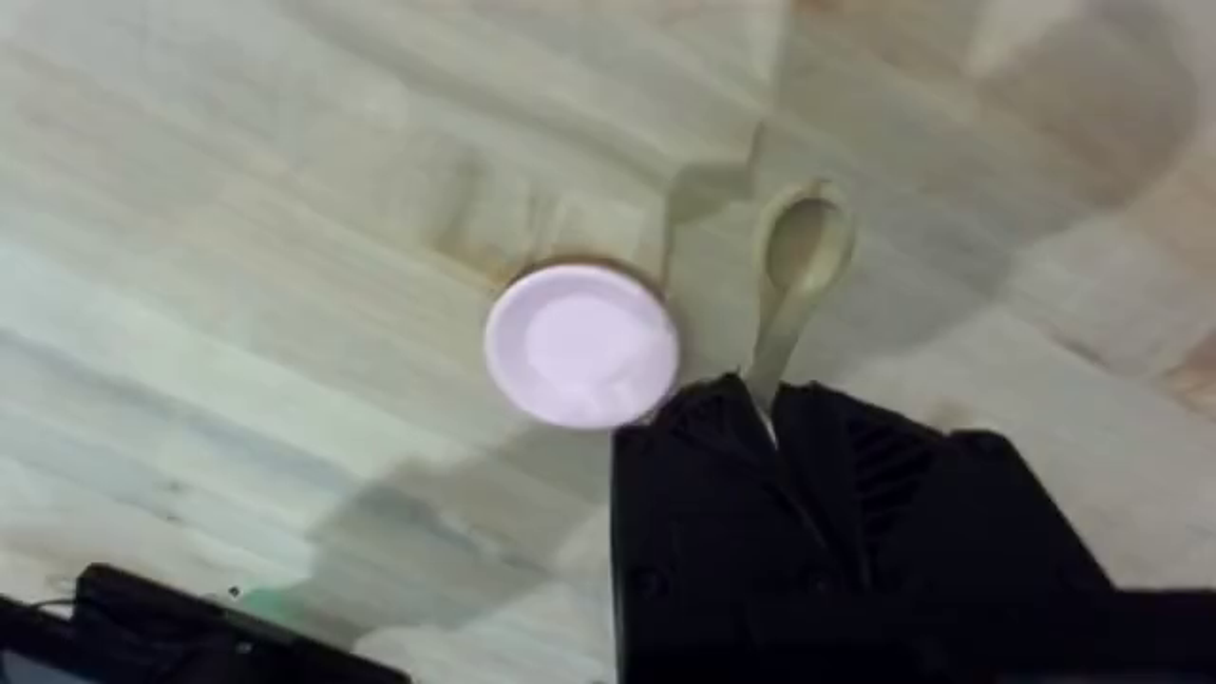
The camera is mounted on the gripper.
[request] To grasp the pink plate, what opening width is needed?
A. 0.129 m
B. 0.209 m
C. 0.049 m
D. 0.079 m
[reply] D
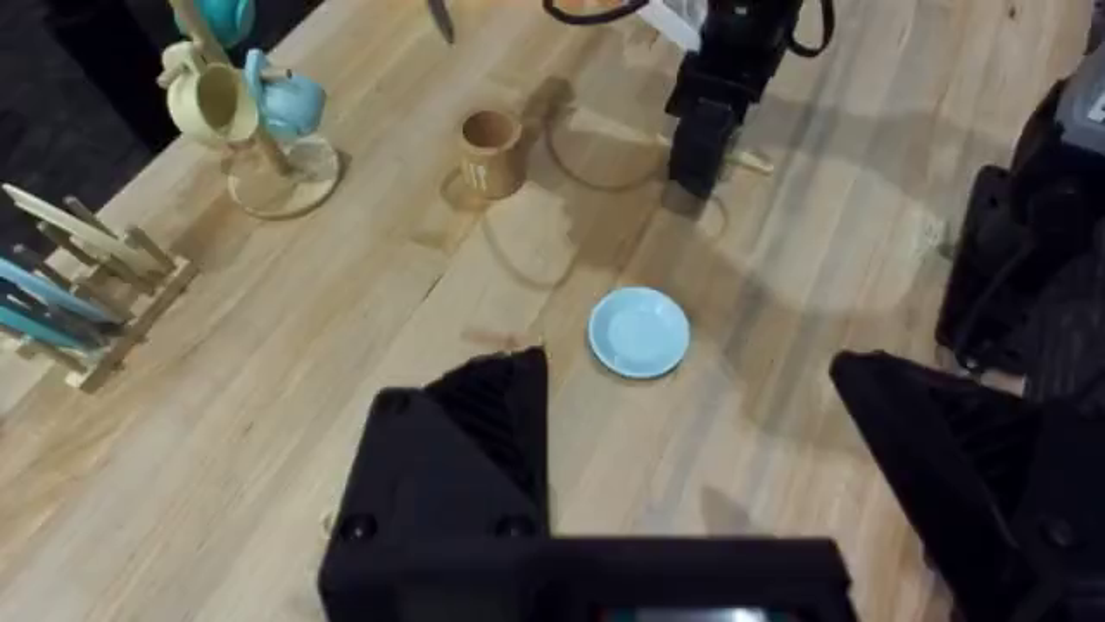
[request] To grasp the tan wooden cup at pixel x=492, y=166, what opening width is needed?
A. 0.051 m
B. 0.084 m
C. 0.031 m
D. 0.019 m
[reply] A
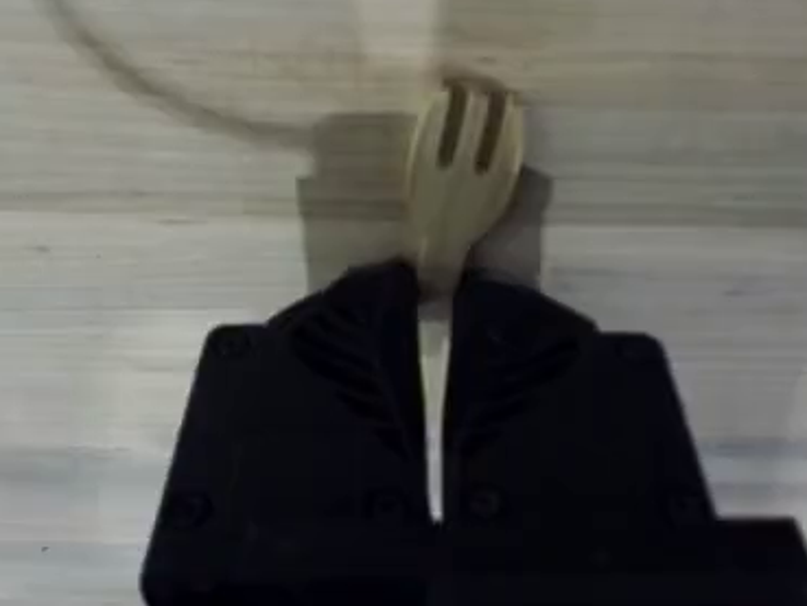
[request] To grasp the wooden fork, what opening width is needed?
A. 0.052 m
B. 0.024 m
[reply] B
